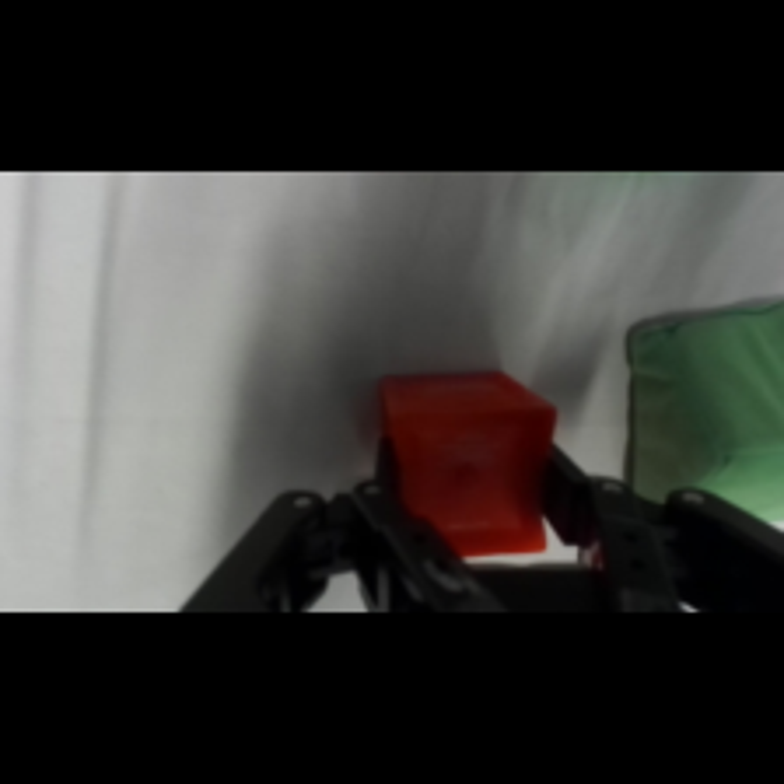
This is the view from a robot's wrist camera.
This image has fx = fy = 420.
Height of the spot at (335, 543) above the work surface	8.0 centimetres
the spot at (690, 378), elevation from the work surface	2.8 centimetres
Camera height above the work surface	17.8 centimetres
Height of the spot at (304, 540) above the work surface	8.6 centimetres
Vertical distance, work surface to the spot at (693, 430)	3.6 centimetres
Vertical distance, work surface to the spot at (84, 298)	0.0 centimetres
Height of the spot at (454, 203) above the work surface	0.0 centimetres
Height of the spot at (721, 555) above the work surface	9.4 centimetres
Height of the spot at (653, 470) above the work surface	1.9 centimetres
